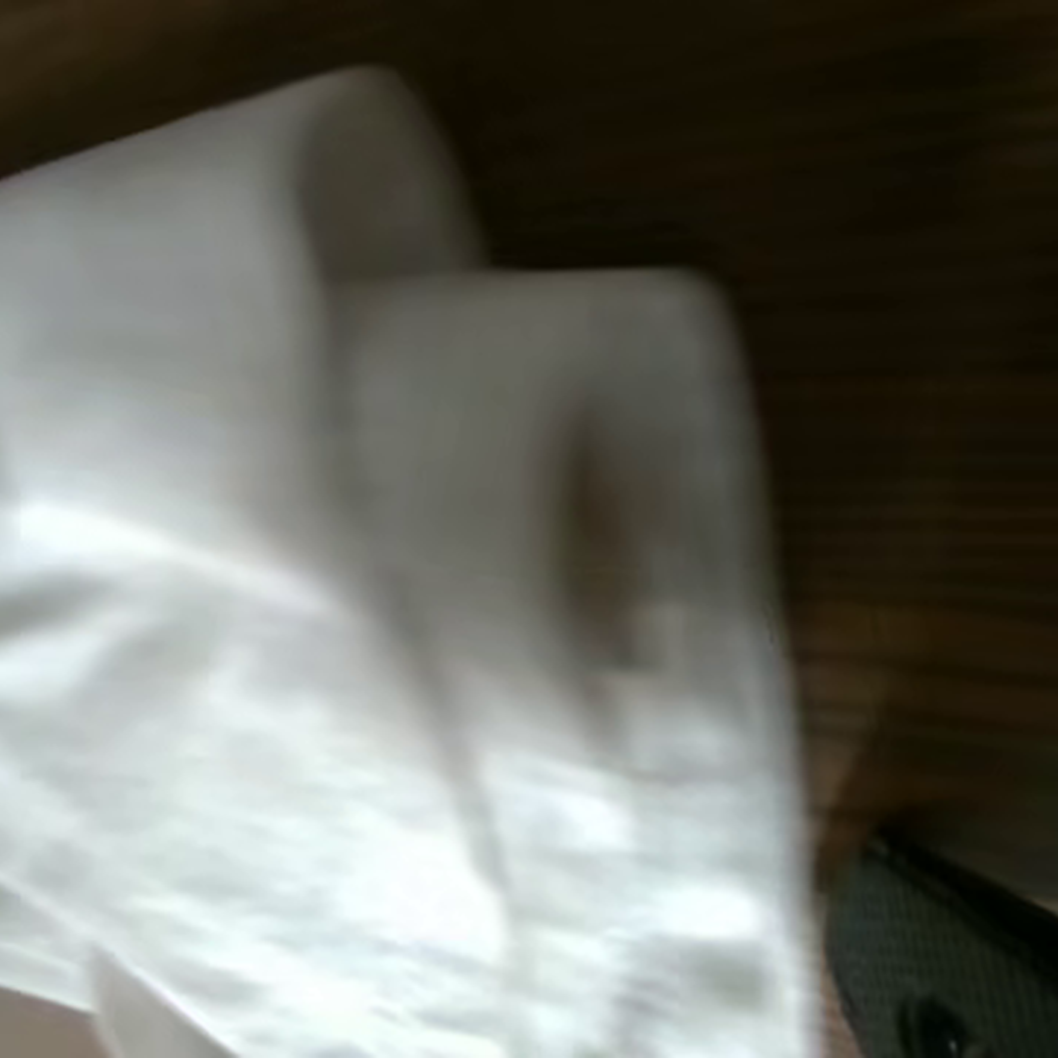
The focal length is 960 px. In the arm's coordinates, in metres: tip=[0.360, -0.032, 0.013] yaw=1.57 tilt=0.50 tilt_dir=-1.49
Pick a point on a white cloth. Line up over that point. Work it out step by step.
White cloth: pixel (16, 533)
Where the gripper would land: (484, 740)
Gap right in the picture ≈ -0.073 m
Gap up in the picture ≈ 0.010 m
Picture right, in the arm's axes = (cos(yaw), sin(yaw)) = (cos(1.57), sin(1.57)) = (0.001, 1.000)
Picture up, in the arm's axes = (-sin(yaw), cos(yaw)) = (-1.000, 0.001)
Move = gap right · picture right + gap up · picture up = -0.073 · (0.001, 1.000) + 0.010 · (-1.000, 0.001) = (-0.010, -0.073) m
New position = tip + move = (0.360, -0.032) + (-0.010, -0.073) = (0.350, -0.105) m
Length of the move = √((-0.010)² + (-0.073)²) = 0.074 m
Lined up before moving (within 0.02 m)? 0.074 ≥ 0.02, so no
